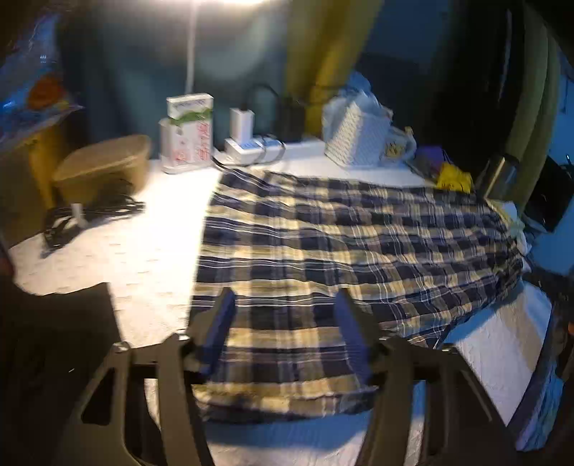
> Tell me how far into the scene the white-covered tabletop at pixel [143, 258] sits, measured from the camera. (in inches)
7.4 inches.
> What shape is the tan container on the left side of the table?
It is a tub with rounded corners.
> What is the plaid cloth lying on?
a white table
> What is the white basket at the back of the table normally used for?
holding and storing items
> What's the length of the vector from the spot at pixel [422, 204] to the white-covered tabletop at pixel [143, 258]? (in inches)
14.7 inches.
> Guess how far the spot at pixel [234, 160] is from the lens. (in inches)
13.6 inches.
